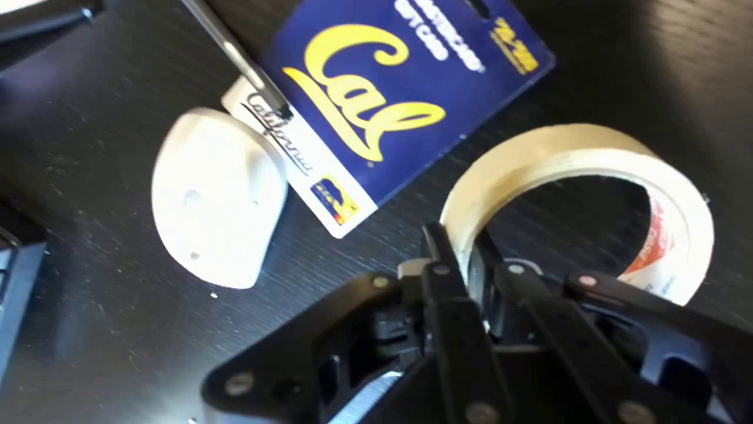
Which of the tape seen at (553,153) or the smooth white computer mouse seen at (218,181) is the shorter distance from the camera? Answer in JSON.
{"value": "tape"}

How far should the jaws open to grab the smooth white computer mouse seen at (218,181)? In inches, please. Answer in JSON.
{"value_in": 2.6}

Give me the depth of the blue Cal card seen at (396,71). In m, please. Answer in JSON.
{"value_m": 0.197}

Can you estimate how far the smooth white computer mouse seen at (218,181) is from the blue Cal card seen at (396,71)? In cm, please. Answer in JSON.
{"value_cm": 9.9}

